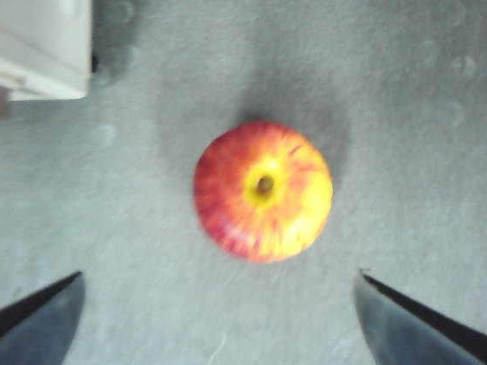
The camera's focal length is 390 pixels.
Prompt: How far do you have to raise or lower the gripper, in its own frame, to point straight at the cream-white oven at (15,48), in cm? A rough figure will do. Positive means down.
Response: -8

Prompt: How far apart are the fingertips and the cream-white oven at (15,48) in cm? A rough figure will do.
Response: 13

